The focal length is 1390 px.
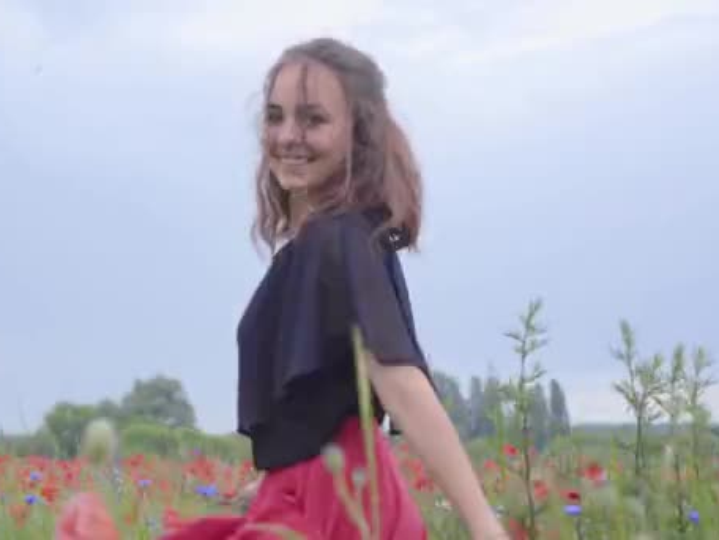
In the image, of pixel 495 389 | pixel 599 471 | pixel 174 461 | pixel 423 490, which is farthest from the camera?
pixel 174 461

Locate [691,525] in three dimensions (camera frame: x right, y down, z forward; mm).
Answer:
(510, 391, 2143)

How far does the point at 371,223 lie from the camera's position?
2407mm

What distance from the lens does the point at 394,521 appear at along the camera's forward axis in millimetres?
2230

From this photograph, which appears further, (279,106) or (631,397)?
(279,106)

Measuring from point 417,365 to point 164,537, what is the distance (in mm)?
463

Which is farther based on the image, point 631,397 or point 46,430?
point 46,430

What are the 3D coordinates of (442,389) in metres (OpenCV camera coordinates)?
(0.15, 0.21, 2.48)

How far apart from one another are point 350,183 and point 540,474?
2.17 ft

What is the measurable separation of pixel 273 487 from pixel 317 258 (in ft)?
1.25

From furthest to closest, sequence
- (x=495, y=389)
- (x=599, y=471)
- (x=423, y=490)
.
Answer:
(x=423, y=490) > (x=599, y=471) > (x=495, y=389)

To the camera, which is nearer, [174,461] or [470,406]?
[470,406]

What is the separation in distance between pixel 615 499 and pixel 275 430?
3.88 feet

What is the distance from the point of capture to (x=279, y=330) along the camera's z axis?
2351 mm

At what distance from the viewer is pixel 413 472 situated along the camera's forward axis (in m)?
4.42

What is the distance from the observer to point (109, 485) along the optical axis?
1526 mm

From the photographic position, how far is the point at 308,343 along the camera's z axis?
222 cm

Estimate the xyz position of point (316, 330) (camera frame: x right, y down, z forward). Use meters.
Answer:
(-0.07, 0.10, 2.23)

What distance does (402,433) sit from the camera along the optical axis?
6.87 ft

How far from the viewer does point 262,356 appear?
243 centimetres

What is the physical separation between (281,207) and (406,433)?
90 cm

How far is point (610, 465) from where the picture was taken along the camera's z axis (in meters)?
2.34

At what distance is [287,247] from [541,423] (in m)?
0.55
